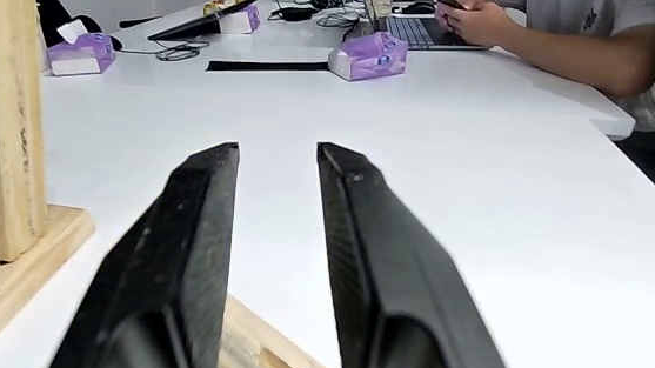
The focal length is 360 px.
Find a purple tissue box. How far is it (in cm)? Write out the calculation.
Location: (376, 55)
Edges: (330, 62), (406, 50)
Span in the image = sqrt((406 - 330)^2 + (62 - 50)^2) = 77 px
True span: about 13.5 cm
Distance = focal length * true span / span in the image = 360 * 13.5 / 77 = 63.1 cm
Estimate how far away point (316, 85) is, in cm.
61.7
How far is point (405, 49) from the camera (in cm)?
62.7
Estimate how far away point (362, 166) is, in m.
0.08
